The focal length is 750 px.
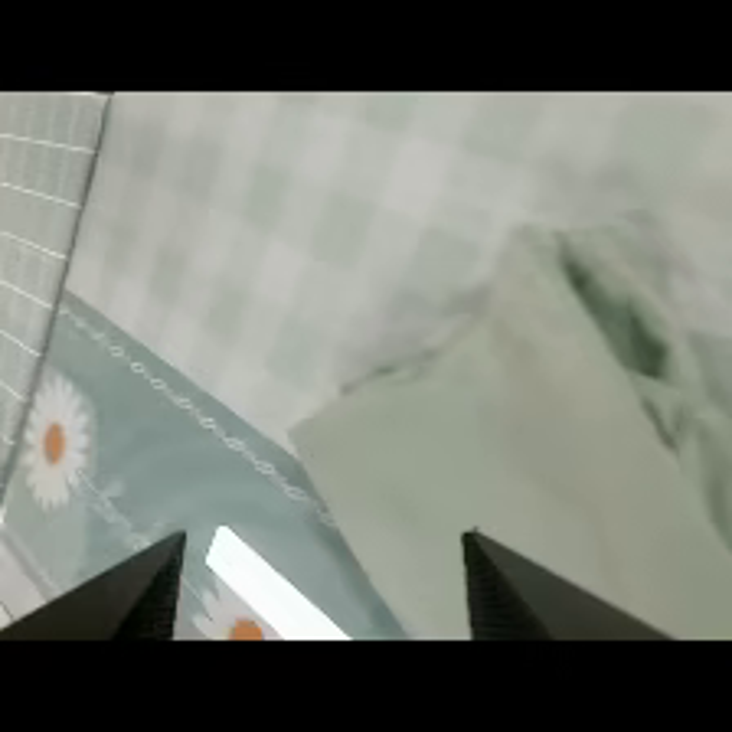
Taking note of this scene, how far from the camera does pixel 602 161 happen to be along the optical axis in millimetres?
322

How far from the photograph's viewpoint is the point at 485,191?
0.364 metres

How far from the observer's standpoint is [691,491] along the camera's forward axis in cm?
30.0

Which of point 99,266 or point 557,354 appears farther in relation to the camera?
point 99,266

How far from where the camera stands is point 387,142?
1.339 ft

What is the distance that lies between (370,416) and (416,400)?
33 millimetres

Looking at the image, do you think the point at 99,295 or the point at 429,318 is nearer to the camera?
the point at 429,318

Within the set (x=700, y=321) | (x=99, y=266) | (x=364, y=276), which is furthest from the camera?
(x=99, y=266)

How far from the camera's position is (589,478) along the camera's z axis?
1.075 feet

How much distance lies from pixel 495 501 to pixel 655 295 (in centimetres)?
11.8

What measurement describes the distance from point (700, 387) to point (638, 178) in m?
0.090

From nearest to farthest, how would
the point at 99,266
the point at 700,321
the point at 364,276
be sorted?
the point at 700,321 → the point at 364,276 → the point at 99,266

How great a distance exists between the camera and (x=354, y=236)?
426mm

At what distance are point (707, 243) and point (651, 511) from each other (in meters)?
0.109

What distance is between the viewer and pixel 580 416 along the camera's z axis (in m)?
0.331

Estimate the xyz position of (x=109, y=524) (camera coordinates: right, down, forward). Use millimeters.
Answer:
(-173, 98, 622)

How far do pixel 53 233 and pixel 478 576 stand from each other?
622 millimetres

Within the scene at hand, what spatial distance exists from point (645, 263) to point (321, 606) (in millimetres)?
263

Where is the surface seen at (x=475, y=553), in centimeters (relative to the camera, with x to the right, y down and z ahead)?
(3.9, 3.6, 18.4)

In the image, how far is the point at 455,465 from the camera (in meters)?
0.376

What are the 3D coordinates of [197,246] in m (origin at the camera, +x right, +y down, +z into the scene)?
(-0.086, -0.115, 0.536)

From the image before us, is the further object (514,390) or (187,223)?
(187,223)

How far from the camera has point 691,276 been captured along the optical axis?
29.6cm
